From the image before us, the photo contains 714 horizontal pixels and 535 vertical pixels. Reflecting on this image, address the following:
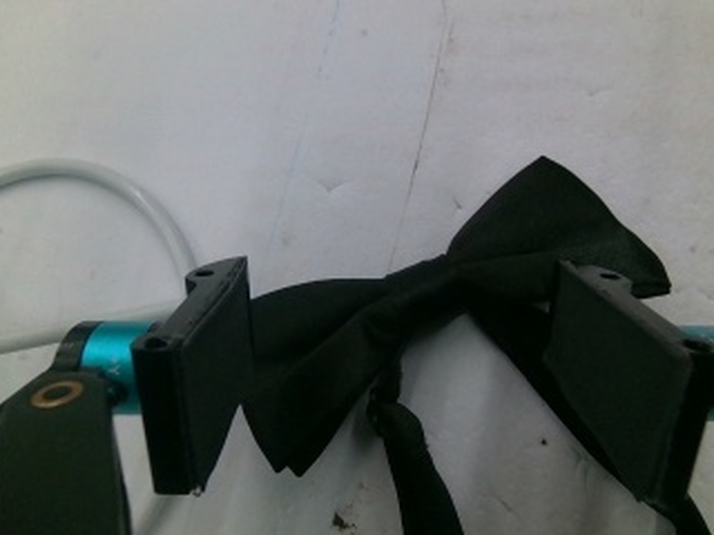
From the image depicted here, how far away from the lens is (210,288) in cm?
8.6

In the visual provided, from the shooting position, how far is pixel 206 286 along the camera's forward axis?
0.087 meters

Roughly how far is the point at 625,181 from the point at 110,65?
0.173m

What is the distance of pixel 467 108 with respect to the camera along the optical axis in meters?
0.139

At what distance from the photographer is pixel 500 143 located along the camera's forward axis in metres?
0.135

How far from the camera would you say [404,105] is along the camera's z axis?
0.144 metres

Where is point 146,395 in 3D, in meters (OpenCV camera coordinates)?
(-0.029, 0.018, 0.067)

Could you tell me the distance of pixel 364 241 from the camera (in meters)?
0.136

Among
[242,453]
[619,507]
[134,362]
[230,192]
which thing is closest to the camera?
[134,362]

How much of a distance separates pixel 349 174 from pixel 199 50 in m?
0.074

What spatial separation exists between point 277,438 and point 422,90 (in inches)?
4.11

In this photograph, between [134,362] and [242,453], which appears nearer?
[134,362]

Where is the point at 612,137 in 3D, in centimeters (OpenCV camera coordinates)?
(6.8, -3.5, 12.8)

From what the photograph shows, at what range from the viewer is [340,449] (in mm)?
124

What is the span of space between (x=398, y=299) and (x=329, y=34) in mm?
95

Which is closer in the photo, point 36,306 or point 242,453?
point 242,453

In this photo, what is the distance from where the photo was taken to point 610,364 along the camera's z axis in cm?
7.4
